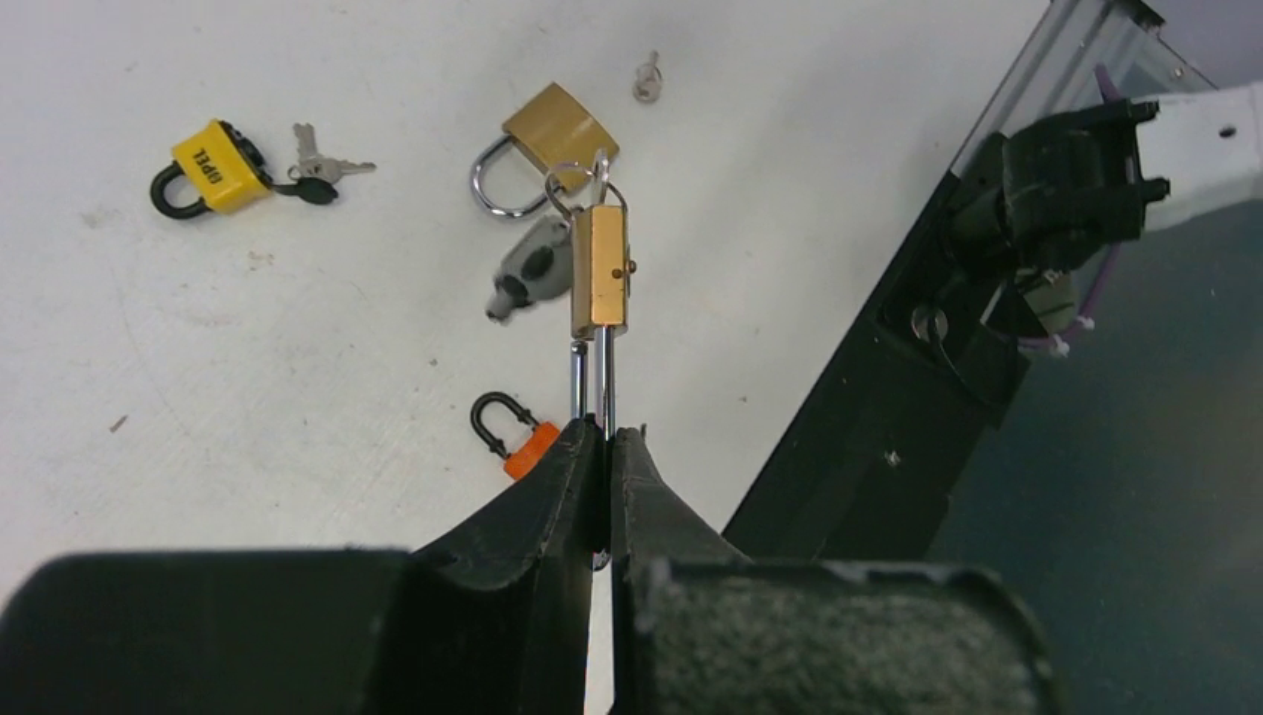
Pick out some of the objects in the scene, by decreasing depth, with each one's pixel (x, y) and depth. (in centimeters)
1. silver key: [647, 88]; 47.2 cm
2. silver key: [304, 133]; 42.3 cm
3. silver key: [329, 170]; 42.1 cm
4. yellow padlock: [222, 164]; 38.6 cm

